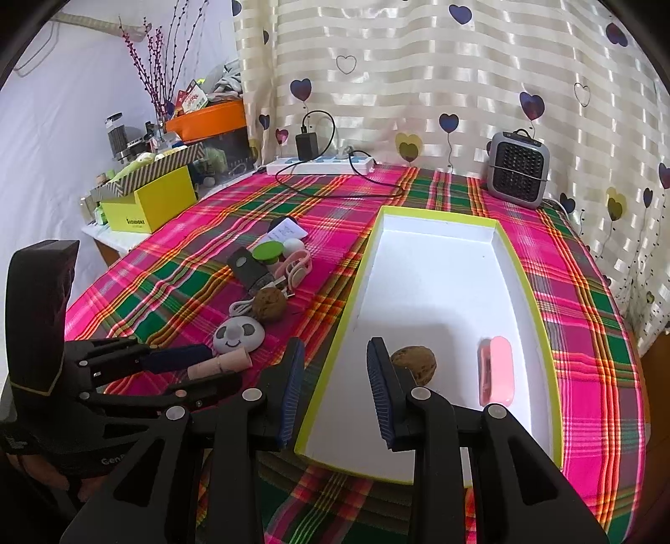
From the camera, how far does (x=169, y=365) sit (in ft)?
0.515

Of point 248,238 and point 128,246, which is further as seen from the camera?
point 128,246

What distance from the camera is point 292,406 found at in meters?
0.082

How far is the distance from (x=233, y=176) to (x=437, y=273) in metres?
0.595

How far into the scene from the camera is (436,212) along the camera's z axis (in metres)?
0.284

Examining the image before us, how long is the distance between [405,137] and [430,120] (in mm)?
74

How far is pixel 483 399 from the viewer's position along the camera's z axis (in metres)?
0.136

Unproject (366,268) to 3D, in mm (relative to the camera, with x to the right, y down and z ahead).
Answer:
(29, -11, 230)

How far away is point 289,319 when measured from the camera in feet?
0.720

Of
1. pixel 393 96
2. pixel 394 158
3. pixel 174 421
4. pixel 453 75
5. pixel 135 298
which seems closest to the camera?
pixel 174 421

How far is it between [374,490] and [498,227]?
291 millimetres

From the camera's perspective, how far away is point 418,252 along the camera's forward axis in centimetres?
27.6

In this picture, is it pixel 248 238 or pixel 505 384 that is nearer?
pixel 505 384

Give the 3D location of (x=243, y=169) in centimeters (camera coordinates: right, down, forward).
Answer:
(-24.9, -31.0, 63.8)

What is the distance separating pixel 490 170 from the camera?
38.4cm

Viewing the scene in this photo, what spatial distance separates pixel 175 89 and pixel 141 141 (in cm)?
30.0

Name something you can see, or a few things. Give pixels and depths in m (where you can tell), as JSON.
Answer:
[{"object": "brown walnut", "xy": [413, 363]}, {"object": "white power strip", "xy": [320, 165], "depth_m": 0.535}, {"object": "yellow-rimmed white tray", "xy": [331, 355], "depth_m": 0.152}, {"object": "panda-face disc", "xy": [238, 335], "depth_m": 0.193}, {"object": "small grey heater", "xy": [518, 170], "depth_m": 0.340}, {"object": "pink case", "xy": [498, 369], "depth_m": 0.132}]

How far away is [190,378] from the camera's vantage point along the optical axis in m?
0.163
